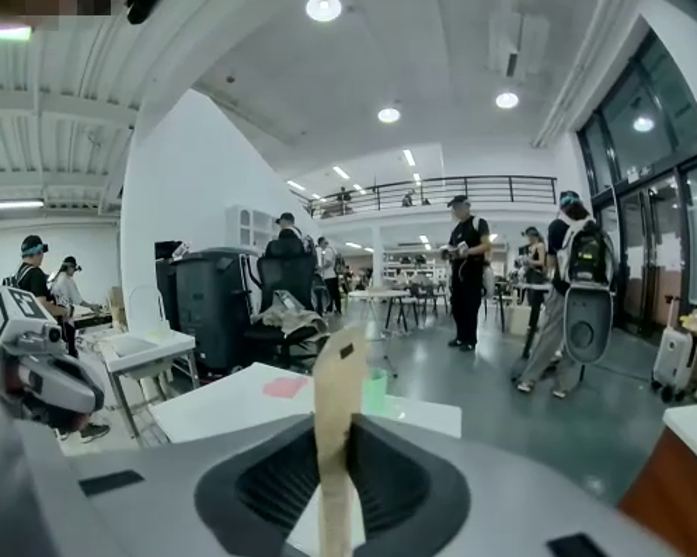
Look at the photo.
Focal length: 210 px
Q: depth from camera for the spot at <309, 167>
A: 7052 millimeters.
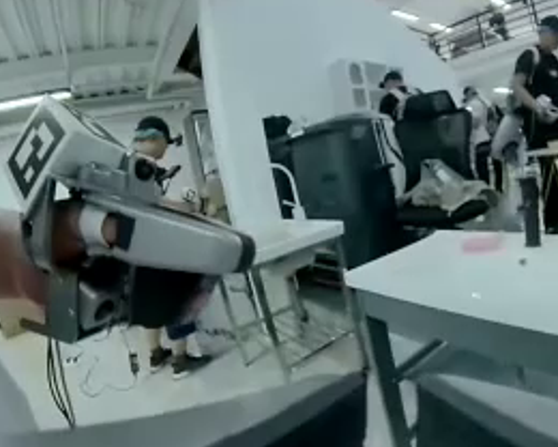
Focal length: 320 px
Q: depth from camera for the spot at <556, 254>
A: 550 millimeters.
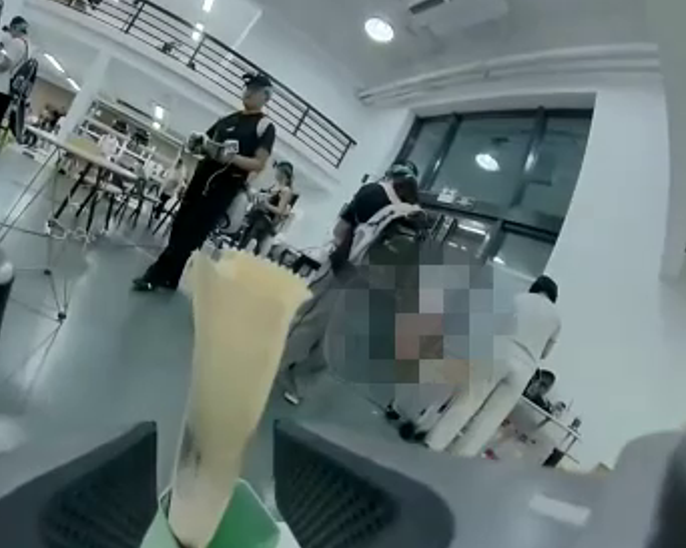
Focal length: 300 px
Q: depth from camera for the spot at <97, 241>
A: 1823 millimeters.
